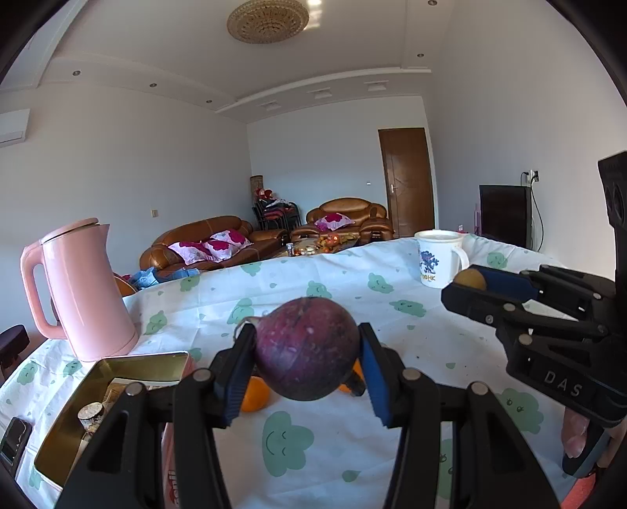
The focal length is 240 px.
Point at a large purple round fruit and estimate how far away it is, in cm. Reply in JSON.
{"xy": [308, 342], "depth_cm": 9.0}
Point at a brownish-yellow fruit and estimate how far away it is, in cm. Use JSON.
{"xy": [471, 278], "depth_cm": 12.8}
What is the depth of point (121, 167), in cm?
192.6
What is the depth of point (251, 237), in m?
3.54
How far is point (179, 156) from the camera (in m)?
2.78
